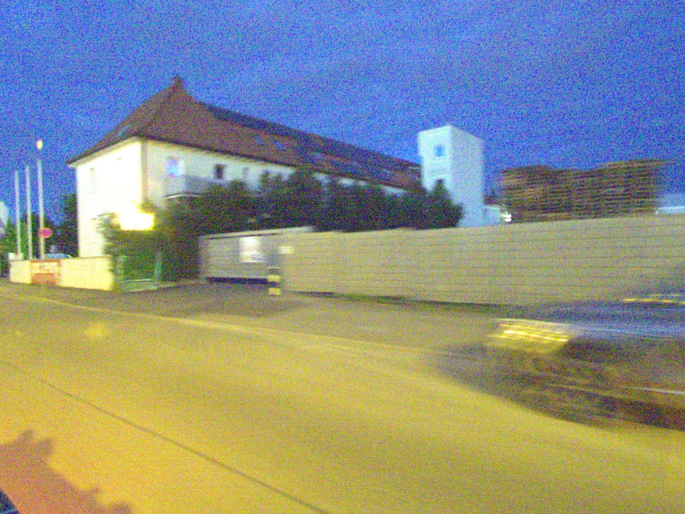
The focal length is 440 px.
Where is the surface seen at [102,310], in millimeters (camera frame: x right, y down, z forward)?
(-6380, 1392, 11351)

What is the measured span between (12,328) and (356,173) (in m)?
30.2

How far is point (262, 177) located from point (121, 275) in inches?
396

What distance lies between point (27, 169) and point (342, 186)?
2037 centimetres

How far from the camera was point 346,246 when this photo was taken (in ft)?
44.7

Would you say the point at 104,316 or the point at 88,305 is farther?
the point at 88,305

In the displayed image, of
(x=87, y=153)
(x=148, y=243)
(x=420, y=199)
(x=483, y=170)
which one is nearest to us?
(x=148, y=243)

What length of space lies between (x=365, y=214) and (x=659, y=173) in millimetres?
20576

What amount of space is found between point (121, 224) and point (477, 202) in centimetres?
3926

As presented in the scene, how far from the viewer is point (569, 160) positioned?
17.6 m

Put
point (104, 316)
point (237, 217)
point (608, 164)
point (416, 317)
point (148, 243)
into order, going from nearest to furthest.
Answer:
point (416, 317), point (104, 316), point (608, 164), point (148, 243), point (237, 217)

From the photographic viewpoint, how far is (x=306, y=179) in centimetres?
2819

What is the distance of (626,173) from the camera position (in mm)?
15488

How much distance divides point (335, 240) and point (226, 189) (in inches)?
449

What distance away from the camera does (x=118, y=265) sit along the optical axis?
1891cm

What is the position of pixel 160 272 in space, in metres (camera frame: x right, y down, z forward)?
(-8.60, 0.70, 20.26)

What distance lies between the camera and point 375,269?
12981mm

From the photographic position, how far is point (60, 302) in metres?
13.7

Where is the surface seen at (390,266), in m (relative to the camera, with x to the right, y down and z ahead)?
(1.37, 0.27, 12.70)

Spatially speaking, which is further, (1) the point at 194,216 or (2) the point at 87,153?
(2) the point at 87,153

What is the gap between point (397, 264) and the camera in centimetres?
1252

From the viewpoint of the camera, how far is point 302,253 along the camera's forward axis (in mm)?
14776
